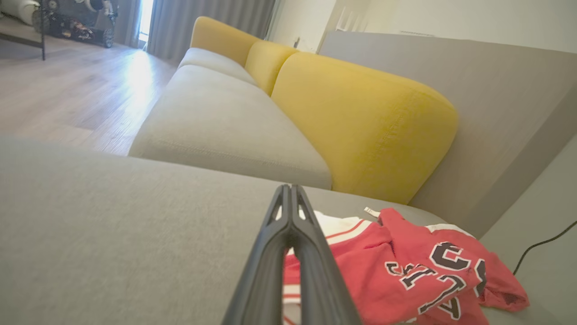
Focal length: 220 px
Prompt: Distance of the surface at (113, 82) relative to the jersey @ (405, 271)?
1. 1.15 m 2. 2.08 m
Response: 2

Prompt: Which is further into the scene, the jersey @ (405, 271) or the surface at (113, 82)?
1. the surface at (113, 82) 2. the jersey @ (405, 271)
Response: 1

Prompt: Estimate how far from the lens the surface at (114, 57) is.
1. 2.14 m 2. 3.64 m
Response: 1

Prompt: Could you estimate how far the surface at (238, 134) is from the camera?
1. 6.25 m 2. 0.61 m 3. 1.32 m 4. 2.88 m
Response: 2

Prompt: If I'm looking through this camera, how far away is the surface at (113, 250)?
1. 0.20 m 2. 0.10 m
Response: 1

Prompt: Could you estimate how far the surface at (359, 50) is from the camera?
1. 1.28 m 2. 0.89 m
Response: 1

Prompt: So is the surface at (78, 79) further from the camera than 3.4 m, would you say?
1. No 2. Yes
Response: 1

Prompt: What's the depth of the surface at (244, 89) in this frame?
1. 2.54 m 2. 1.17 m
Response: 2

